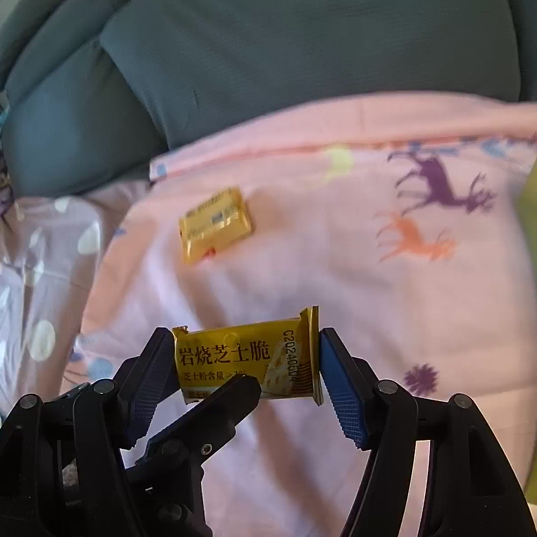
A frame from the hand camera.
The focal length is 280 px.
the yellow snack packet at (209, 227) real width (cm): 7.8
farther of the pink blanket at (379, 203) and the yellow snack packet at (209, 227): yellow snack packet
